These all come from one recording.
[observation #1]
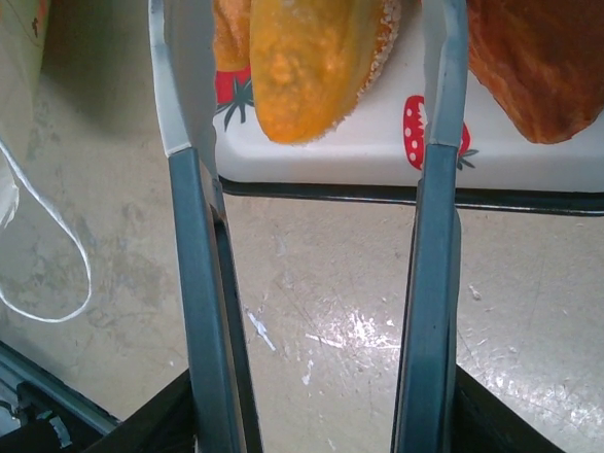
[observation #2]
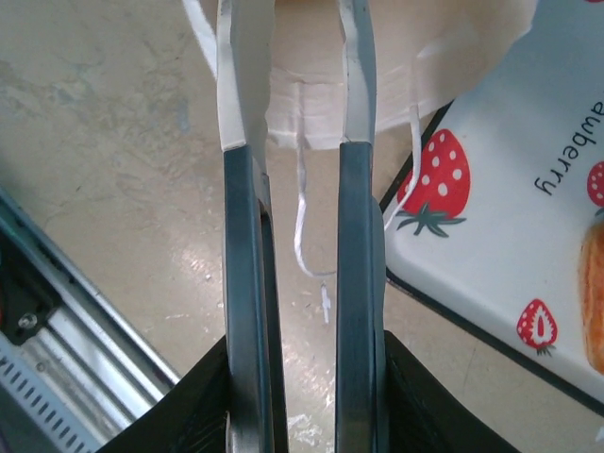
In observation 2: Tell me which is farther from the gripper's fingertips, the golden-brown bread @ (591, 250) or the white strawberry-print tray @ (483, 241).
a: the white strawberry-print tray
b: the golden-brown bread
b: the golden-brown bread
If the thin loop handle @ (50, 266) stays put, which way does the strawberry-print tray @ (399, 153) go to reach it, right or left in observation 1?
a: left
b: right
a: left
